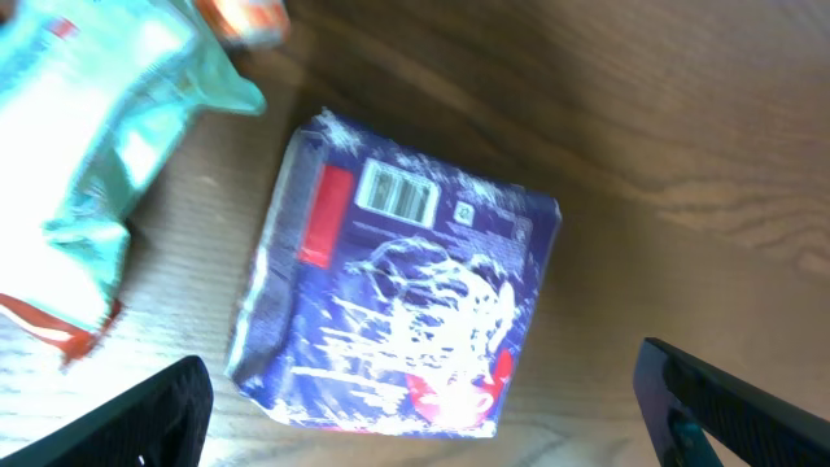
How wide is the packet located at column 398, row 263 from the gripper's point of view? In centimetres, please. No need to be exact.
13 centimeters wide.
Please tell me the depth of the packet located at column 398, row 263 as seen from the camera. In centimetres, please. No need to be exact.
17 centimeters.
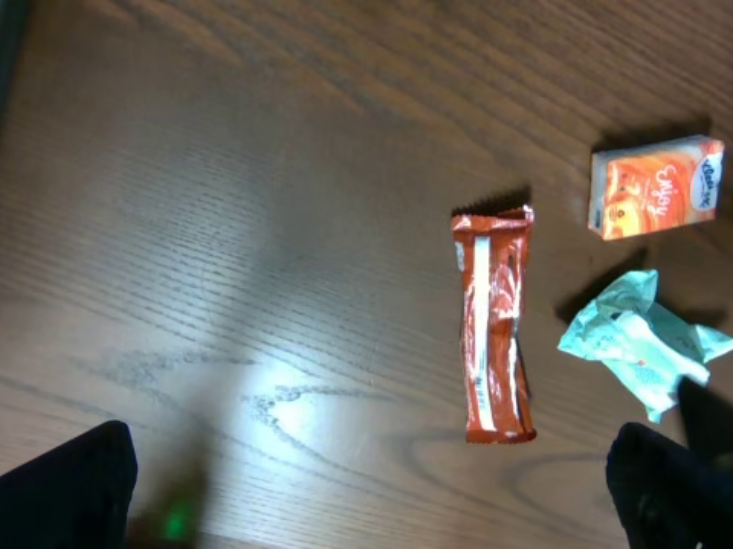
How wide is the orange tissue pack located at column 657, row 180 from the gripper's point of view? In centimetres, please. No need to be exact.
5 centimeters wide.
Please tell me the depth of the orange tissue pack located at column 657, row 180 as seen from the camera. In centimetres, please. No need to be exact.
29 centimeters.
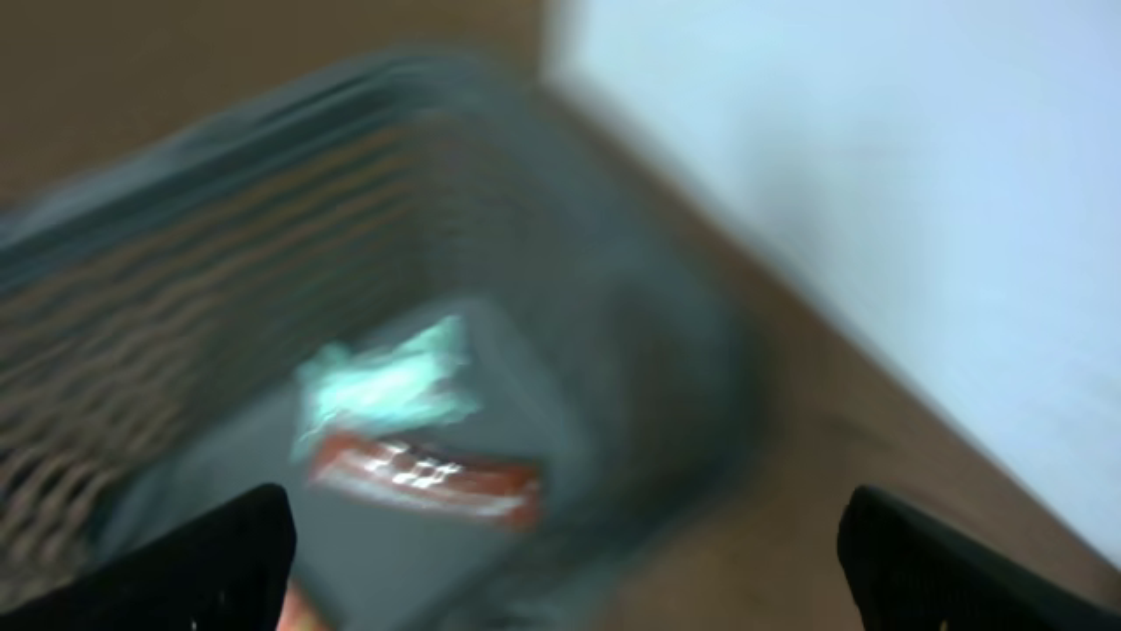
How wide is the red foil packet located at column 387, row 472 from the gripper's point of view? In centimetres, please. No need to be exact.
5 centimeters wide.
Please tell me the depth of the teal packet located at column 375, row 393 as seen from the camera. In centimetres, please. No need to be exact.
47 centimeters.
